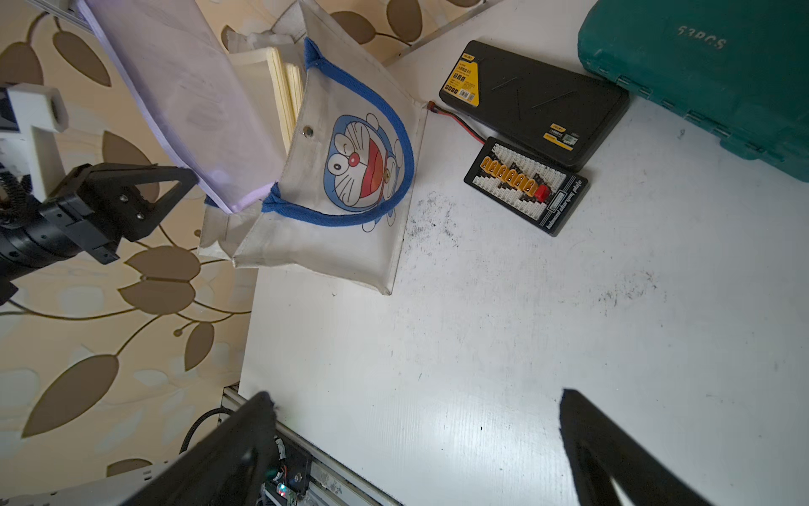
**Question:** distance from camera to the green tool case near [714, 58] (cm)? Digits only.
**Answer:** 23

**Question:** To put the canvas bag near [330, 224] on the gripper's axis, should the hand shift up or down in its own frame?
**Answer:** down

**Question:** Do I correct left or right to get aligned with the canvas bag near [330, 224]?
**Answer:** left

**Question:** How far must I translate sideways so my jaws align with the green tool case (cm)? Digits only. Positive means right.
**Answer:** 25

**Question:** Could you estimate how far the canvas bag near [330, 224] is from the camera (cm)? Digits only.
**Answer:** 34

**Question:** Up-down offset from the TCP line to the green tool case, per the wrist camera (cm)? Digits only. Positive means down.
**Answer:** -11

